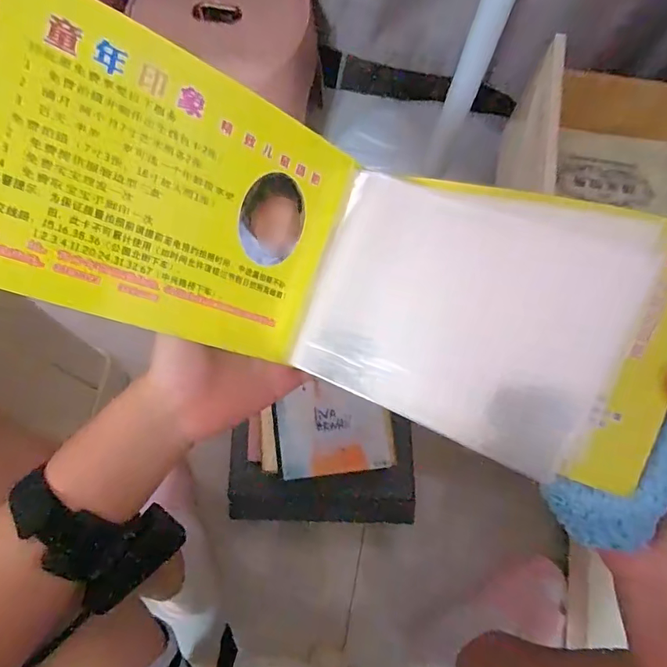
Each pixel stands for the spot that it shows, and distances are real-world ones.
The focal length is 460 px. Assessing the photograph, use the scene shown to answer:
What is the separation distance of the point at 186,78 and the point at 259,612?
2.152 ft

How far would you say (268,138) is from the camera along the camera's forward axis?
239 millimetres

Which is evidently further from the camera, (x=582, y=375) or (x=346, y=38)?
(x=346, y=38)

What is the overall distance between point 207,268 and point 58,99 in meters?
0.09

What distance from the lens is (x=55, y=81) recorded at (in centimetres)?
18.6

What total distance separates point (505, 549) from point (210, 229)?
0.62m

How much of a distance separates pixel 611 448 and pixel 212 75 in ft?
0.82

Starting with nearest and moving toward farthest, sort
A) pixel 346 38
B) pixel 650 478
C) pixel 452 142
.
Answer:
pixel 650 478, pixel 452 142, pixel 346 38

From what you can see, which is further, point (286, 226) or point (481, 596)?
point (481, 596)

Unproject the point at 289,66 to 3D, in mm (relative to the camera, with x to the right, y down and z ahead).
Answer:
(-69, -380, 694)

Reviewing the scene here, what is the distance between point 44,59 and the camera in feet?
0.60

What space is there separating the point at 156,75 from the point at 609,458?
0.27 meters

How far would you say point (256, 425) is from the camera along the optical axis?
0.60 meters

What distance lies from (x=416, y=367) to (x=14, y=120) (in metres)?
0.21

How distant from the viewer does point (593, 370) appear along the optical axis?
225mm

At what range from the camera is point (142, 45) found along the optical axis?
20.1 centimetres

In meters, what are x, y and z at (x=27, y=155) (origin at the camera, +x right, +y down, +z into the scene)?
(-0.126, -0.072, 0.184)

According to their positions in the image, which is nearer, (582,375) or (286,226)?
(582,375)

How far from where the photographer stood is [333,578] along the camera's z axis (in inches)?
25.62

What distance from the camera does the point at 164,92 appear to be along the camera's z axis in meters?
0.21

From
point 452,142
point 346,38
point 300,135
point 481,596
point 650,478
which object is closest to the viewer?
point 650,478

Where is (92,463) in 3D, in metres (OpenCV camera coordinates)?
(-0.137, 0.074, 0.245)

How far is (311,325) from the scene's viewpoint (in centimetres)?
25.9
